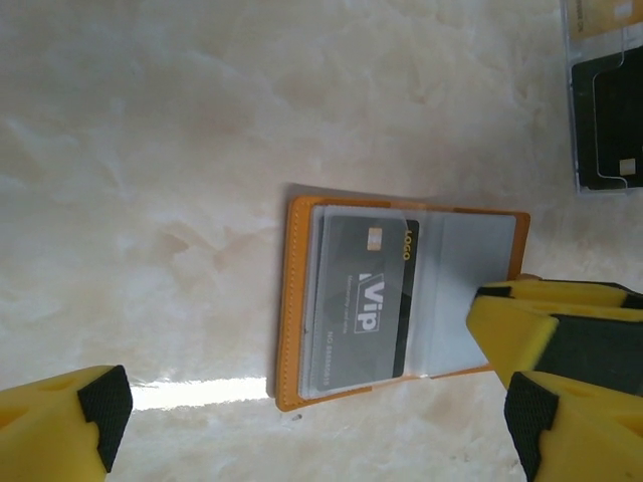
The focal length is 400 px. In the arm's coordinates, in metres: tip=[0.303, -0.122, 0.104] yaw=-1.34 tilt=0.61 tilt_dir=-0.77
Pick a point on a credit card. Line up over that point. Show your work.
Credit card: pixel (367, 258)
Where the gripper would land: (211, 297)
Offset right in the image ≈ 0.074 m
Offset up in the image ≈ 0.012 m
Image right, in the arm's axes = (cos(yaw), sin(yaw)) = (cos(-1.34), sin(-1.34)) = (0.229, -0.973)
Image up, in the arm's axes = (-sin(yaw), cos(yaw)) = (0.973, 0.229)
Move = offset right · image right + offset up · image up = 0.074 · (0.229, -0.973) + 0.012 · (0.973, 0.229) = (0.029, -0.069) m
Target = tip + move = (0.303, -0.122) + (0.029, -0.069) = (0.332, -0.191) m
Distance to move = √(0.029² + (-0.069)²) = 0.075 m
Already lined up (within 0.02 m)? 0.075 ≥ 0.02, so no
